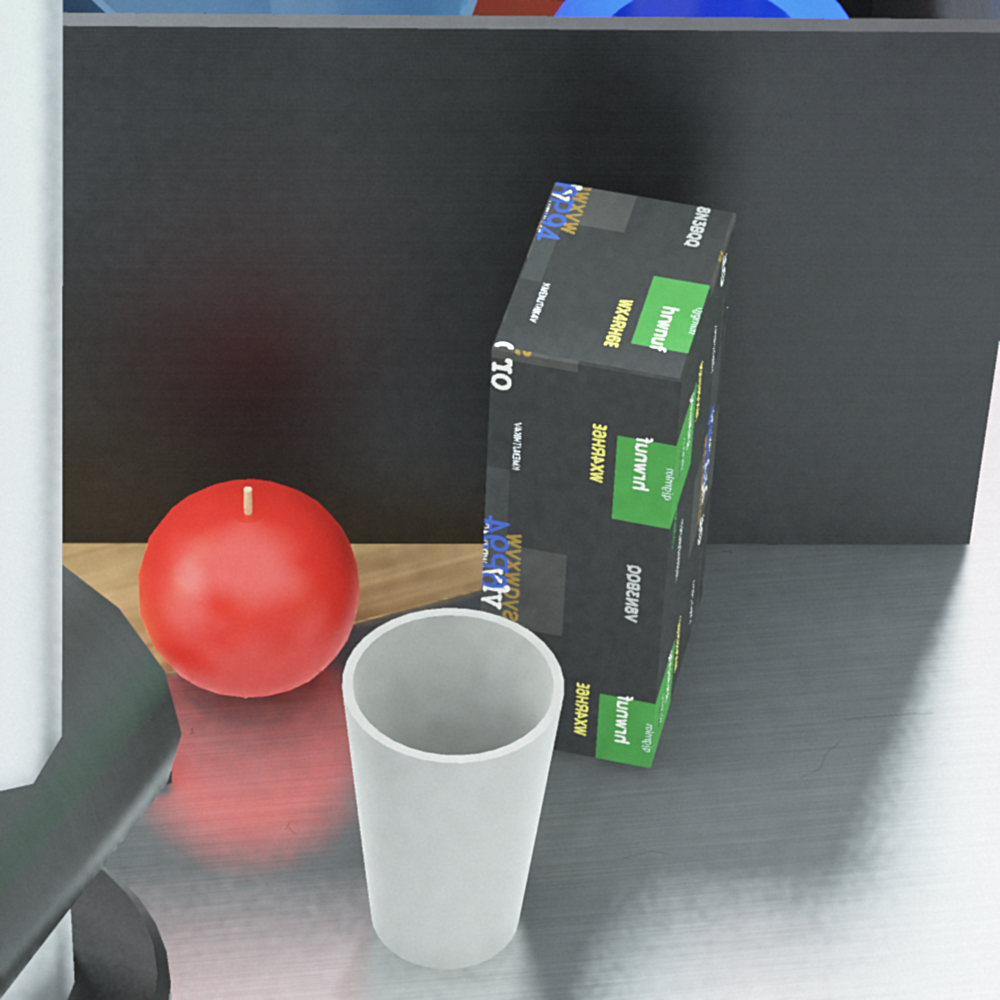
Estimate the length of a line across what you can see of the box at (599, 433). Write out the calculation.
Real size ≈ 18.9 cm
Opposite edges: (571, 752), (621, 193)
Size in pixels = √((621 − 571)² + (752 − 193)²) = 561 px
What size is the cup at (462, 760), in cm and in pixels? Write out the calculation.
Real size ≈ 11.6 cm
Opposite edges: (443, 609), (487, 959)
Size in pixels = √((487 − 443)² + (959 − 609)²) = 353 px
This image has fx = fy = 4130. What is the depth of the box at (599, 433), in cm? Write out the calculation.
Distance from the camera = focal length × real size / size in pixels = 4130 × 18.9 / 561 = 139.1 cm
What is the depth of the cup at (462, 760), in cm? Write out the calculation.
Distance from the camera = focal length × real size / size in pixels = 4130 × 11.6 / 353 = 135.7 cm
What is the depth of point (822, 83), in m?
1.325
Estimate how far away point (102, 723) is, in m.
1.181
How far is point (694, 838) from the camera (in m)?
1.350
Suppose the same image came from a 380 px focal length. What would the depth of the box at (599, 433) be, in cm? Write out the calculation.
Distance from the camera = focal length × real size / size in pixels = 380 × 18.9 / 561 = 12.8 cm
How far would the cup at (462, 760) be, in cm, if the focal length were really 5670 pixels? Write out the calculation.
Distance from the camera = focal length × real size / size in pixels = 5670 × 11.6 / 353 = 186.3 cm
